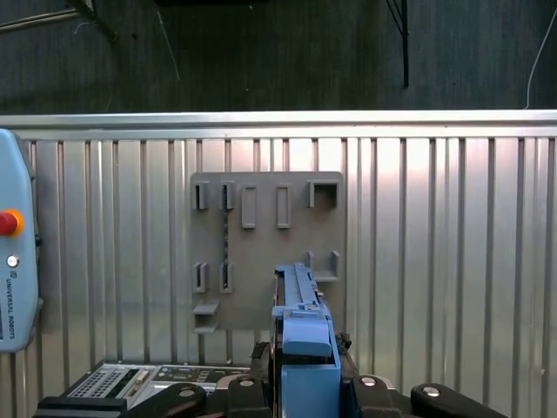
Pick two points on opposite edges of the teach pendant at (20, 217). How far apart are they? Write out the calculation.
Actual size ~ 27.4 cm
Opposite edges: (20, 142), (20, 350)
Size in pixels = 350 - 142 = 208 px
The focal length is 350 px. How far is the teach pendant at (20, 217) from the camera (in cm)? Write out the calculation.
Depth = focal length * actual size / size in pixels = 350 * 27.4 / 208 = 46.1 cm
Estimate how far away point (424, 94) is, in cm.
125.3
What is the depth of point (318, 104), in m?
1.269
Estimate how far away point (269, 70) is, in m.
1.274
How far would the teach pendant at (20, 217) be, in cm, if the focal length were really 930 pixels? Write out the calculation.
Depth = focal length * actual size / size in pixels = 930 * 27.4 / 208 = 122.5 cm
